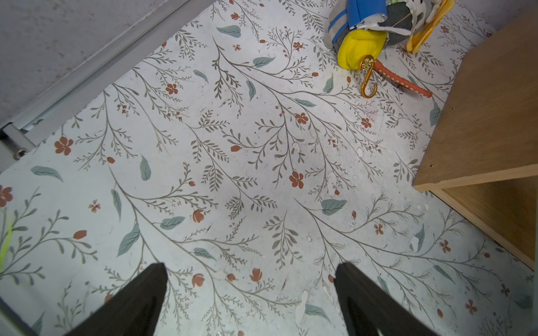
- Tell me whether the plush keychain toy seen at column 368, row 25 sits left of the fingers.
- Nope
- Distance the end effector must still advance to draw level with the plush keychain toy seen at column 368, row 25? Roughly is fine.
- 20 cm
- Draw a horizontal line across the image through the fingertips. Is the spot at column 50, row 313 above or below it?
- Below
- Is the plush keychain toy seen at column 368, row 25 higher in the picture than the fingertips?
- Yep
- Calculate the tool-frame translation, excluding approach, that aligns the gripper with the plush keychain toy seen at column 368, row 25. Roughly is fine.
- Right: 13 cm and up: 13 cm
